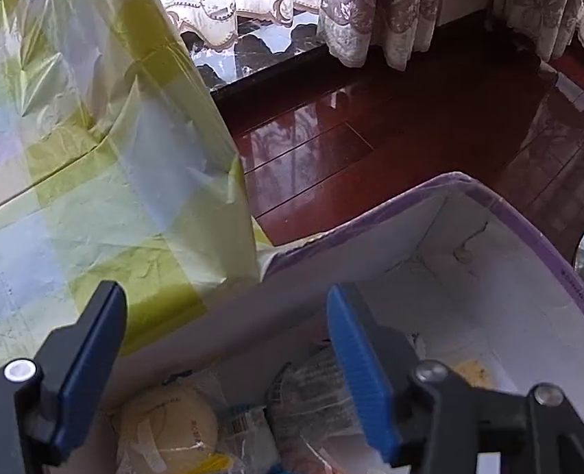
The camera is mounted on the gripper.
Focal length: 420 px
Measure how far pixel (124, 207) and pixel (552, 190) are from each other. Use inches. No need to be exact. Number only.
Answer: 48
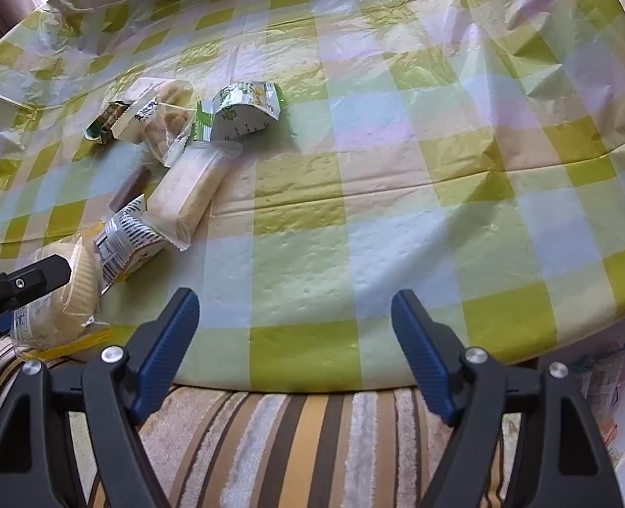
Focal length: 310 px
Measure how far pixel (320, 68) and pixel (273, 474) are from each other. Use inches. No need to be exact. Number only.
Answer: 11
